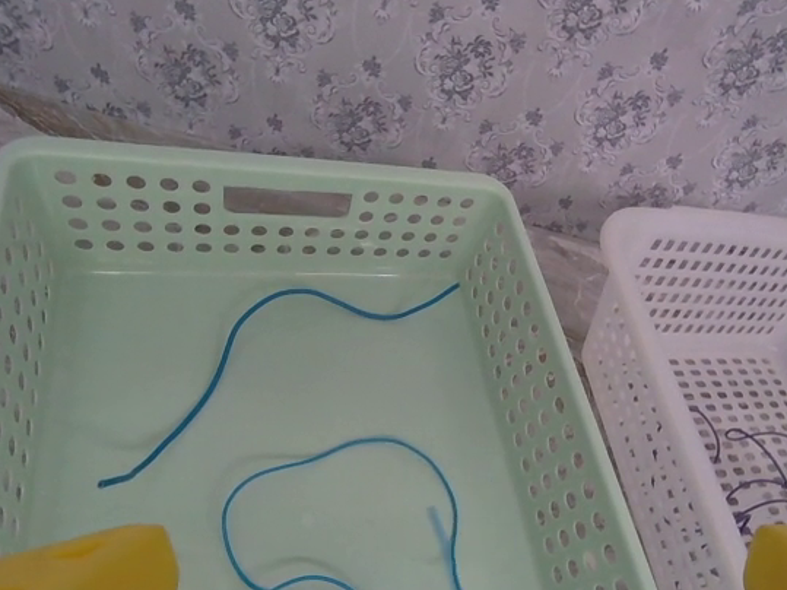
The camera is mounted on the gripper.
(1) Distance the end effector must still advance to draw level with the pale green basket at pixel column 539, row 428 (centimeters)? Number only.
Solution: 18.7
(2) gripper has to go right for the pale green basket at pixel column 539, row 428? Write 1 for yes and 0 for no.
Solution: 1
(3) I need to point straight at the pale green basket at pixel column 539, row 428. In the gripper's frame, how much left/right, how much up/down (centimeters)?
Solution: right 4.4, then down 10.1
